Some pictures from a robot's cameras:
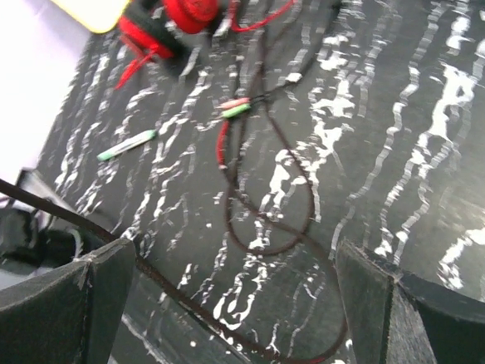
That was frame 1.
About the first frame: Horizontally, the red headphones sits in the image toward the left.
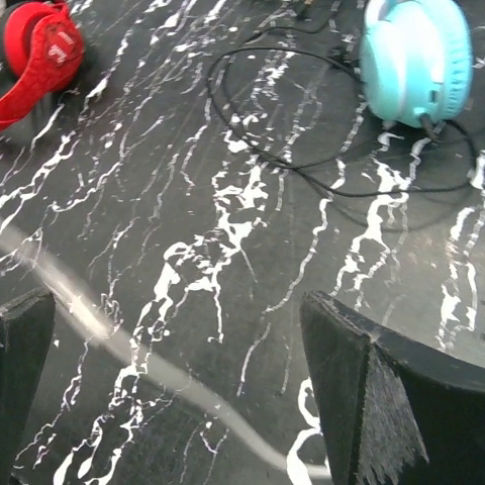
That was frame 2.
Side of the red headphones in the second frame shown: left.
